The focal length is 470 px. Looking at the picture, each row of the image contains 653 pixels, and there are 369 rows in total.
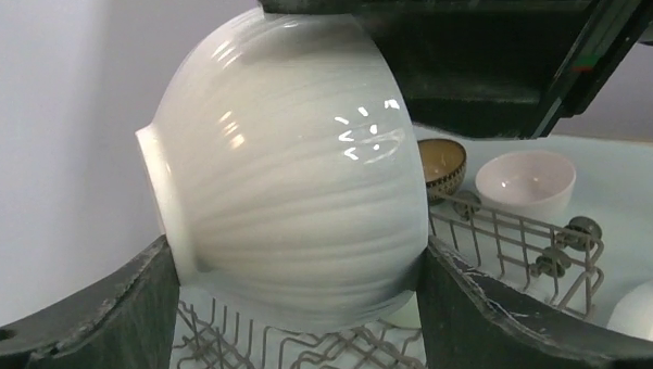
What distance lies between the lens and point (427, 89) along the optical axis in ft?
0.449

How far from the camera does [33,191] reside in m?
0.543

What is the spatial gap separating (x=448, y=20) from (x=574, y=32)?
3.1 centimetres

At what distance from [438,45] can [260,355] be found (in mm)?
473

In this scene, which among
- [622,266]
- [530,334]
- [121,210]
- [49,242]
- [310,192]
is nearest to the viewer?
[530,334]

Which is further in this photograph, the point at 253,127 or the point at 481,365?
the point at 253,127

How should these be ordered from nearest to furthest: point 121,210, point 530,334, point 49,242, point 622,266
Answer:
point 530,334 → point 622,266 → point 49,242 → point 121,210

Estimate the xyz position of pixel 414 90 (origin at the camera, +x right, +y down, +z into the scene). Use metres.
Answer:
(0.026, -0.027, 0.137)

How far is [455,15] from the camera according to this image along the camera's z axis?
0.116 metres

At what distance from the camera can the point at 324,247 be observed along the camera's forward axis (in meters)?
0.119

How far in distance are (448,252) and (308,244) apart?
3.7 centimetres

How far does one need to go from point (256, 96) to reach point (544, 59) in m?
0.077

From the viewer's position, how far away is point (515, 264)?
521mm

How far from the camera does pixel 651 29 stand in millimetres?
150

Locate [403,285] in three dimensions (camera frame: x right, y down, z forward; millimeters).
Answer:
(22, 29, 132)

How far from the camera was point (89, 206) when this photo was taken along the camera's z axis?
0.594m

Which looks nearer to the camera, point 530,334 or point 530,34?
point 530,334

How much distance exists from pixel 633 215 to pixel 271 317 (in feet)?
1.762

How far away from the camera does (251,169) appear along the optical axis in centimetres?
11.7

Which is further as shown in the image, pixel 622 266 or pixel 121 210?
pixel 121 210

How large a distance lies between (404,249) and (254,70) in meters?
0.062

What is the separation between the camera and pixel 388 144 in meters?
0.121

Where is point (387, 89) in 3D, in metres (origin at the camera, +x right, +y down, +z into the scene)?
(0.016, -0.025, 0.123)
